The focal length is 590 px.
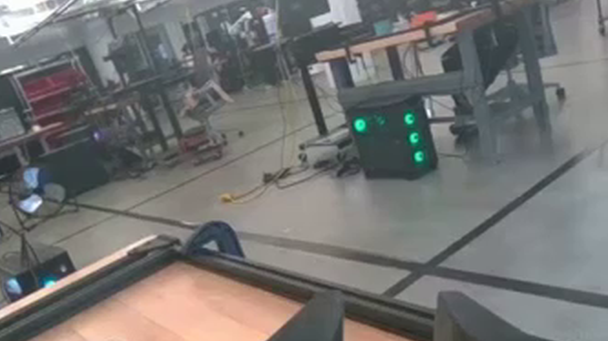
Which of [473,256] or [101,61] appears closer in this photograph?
[473,256]

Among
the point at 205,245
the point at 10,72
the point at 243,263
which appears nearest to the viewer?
the point at 243,263

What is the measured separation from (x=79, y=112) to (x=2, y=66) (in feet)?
1.958

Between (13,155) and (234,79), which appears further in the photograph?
(234,79)

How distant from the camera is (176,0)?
482.2 cm

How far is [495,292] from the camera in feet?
6.786

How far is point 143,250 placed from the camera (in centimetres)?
85.1

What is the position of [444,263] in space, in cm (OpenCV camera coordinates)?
(58.3, 38.6, 238.9)

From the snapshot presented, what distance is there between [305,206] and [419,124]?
83.1cm

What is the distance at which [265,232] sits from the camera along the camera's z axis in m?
3.370

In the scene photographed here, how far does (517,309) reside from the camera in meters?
1.931

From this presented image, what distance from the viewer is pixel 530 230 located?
8.054 ft

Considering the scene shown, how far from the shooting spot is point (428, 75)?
3555 mm

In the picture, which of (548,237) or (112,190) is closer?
(548,237)

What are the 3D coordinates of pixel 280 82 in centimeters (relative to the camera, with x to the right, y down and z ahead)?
(-18.3, -69.4, 486.3)

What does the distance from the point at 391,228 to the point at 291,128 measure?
7.219 ft

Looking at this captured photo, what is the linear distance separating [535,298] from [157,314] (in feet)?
5.383

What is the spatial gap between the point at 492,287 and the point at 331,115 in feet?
9.086

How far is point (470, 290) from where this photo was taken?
212.9 centimetres

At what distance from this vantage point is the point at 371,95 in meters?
3.579

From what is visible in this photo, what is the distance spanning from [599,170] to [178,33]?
3.351m

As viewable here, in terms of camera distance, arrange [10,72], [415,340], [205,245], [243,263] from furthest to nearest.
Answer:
[10,72]
[205,245]
[243,263]
[415,340]

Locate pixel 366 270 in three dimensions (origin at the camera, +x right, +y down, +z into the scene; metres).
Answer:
(0.268, 0.432, 2.493)
